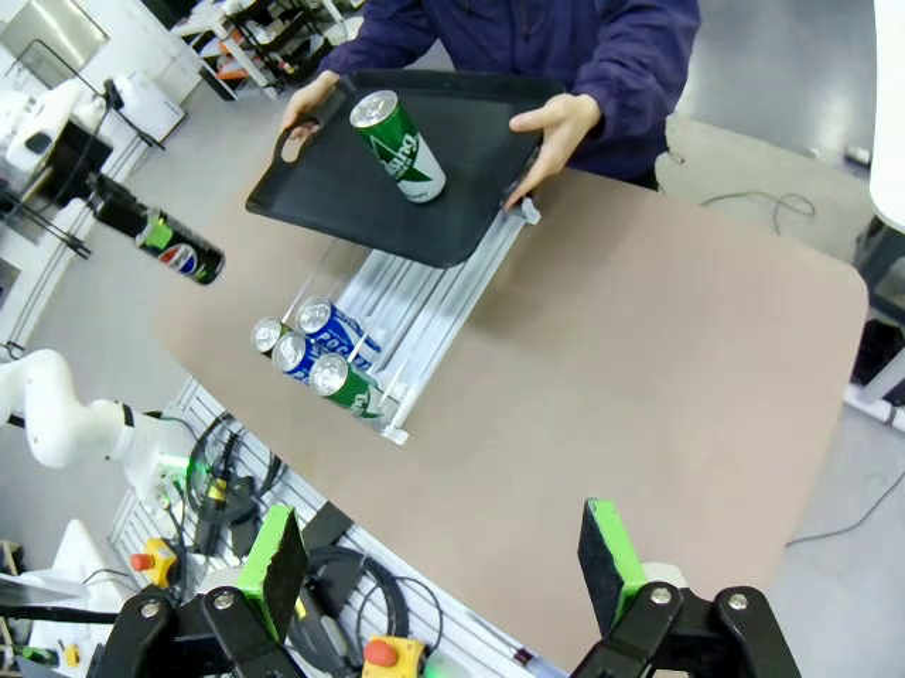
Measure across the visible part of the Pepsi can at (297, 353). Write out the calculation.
Actual size ≈ 5.2 cm
Endpoints: (284, 373), (308, 338)
Size in pixels = √((308 − 284)² + (373 − 338)²) = 42 px
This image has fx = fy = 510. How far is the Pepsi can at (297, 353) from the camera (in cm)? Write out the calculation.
Distance from the camera = focal length × actual size ÷ size in pixels = 510 × 5.2 ÷ 42 = 63.1 cm
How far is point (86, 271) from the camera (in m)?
3.239
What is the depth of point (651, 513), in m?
0.519
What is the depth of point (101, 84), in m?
3.094
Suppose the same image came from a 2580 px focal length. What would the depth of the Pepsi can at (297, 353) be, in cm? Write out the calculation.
Distance from the camera = focal length × actual size ÷ size in pixels = 2580 × 5.2 ÷ 42 = 319.4 cm
